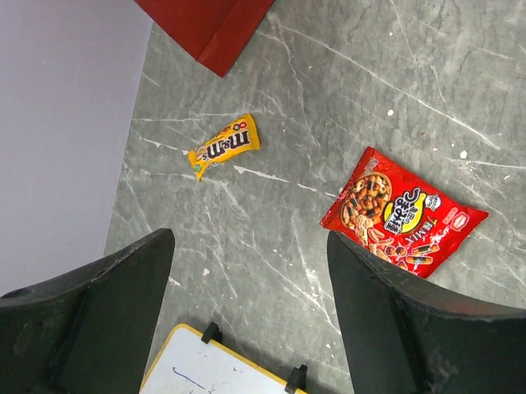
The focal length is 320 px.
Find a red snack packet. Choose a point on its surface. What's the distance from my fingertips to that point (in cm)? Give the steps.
Where the fingertips would meet: at (265, 239), depth ≈ 14.9 cm
Red snack packet: at (409, 225), depth ≈ 34.9 cm
Ahead = object depth - fingertip depth = 34.9 - 14.9 = 20.0 cm
Right of the fingertips ≈ 15.9 cm
Down from the fingertips ≈ 1.0 cm
Total distance = sqrt(ahead^2 + right^2 + down^2) = sqrt(20.0^2 + 15.9^2 + 1.0^2) = 25.6 cm
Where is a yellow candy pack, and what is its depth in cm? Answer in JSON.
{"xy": [238, 139], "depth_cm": 47.7}
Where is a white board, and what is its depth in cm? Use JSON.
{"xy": [189, 365], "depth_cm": 47.8}
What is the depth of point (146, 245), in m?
0.118
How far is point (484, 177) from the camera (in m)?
0.340
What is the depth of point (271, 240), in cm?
46.9
